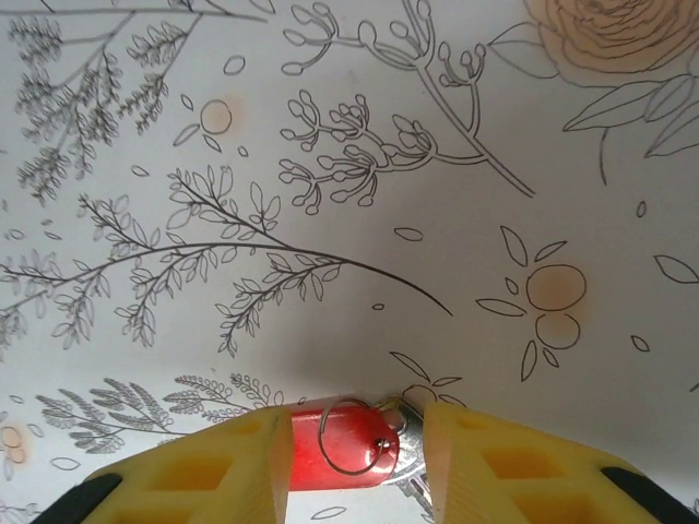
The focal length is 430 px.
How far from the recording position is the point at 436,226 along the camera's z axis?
3.99 inches

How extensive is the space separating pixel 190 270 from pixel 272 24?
0.068 meters

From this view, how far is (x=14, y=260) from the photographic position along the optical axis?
0.134 meters

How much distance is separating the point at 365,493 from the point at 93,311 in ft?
0.315

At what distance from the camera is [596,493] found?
57 mm

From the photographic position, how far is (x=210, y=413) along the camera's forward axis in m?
0.123

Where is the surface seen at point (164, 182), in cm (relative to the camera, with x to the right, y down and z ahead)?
(-5.2, -2.2, 11.7)

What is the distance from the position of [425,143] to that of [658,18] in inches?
2.04

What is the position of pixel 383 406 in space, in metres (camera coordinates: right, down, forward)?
(0.008, 0.037, 0.110)

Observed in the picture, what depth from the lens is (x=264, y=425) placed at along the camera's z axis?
79mm

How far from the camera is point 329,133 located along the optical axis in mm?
105

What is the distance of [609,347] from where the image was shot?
3.75 inches

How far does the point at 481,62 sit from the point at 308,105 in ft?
0.136

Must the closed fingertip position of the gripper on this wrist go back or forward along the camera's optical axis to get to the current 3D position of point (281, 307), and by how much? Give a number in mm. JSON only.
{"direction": "forward", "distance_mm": 20}

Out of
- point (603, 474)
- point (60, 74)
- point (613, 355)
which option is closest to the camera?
point (603, 474)

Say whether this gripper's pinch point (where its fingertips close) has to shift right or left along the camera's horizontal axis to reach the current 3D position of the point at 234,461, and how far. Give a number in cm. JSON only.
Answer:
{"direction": "left", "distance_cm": 2.0}

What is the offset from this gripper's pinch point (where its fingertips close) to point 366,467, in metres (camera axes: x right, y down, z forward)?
(0.002, 0.017, 0.015)

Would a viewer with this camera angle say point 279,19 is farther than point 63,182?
No

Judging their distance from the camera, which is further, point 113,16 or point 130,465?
point 113,16

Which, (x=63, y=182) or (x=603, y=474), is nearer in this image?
(x=603, y=474)

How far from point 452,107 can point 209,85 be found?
63 mm

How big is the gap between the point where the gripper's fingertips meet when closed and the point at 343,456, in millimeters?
22

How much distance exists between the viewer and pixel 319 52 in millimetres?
103

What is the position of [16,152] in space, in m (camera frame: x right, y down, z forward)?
(-0.102, -0.033, 0.128)

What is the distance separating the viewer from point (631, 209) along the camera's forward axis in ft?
0.298

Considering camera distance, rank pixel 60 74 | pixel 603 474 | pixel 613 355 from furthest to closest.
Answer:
pixel 60 74, pixel 613 355, pixel 603 474
